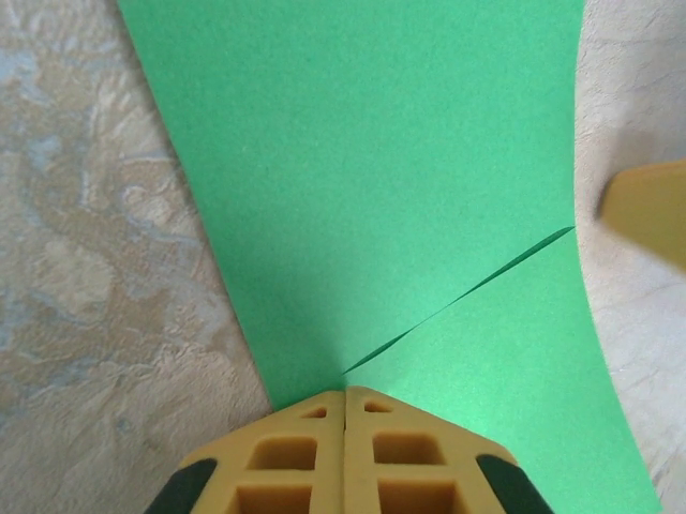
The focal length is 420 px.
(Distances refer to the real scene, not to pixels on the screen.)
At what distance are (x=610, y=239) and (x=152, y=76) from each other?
0.139 meters

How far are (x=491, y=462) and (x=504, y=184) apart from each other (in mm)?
65

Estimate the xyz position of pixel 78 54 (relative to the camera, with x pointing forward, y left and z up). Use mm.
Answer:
(54, 34, 26)

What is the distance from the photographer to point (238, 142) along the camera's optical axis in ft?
0.219

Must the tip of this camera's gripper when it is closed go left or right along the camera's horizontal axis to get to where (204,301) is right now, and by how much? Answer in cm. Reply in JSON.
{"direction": "left", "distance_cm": 2.4}

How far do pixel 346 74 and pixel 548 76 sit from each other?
0.056 m

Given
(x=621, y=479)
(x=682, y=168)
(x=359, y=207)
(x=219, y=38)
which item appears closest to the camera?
(x=219, y=38)

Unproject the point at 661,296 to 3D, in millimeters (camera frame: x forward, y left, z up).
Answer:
(167, -130, -17)

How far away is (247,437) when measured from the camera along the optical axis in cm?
7.0

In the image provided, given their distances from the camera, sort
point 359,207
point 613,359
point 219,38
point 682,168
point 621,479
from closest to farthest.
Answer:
1. point 219,38
2. point 359,207
3. point 682,168
4. point 613,359
5. point 621,479

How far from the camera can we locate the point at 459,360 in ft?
0.358

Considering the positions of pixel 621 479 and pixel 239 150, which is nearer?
pixel 239 150

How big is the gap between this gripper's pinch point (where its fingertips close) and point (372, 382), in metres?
0.009

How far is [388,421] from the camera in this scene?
0.075 metres

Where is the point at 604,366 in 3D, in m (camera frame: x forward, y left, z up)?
(0.153, -0.098, -0.042)

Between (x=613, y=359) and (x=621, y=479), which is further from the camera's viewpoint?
(x=621, y=479)

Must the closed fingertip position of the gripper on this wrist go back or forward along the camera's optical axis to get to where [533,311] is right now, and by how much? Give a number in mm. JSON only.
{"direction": "forward", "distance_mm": 27}

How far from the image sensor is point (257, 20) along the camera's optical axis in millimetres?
63

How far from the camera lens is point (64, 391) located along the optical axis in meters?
0.064

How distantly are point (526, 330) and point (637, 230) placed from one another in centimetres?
4.1

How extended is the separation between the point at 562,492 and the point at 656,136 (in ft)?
0.453

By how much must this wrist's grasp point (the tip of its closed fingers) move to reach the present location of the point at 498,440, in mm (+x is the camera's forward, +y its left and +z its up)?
(35, -49, -24)

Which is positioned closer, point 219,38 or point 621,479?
point 219,38

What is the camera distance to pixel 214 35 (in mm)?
61

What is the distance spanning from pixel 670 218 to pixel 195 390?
0.121 metres

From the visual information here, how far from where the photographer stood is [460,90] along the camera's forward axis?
8.7 cm

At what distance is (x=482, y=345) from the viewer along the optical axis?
11.2cm
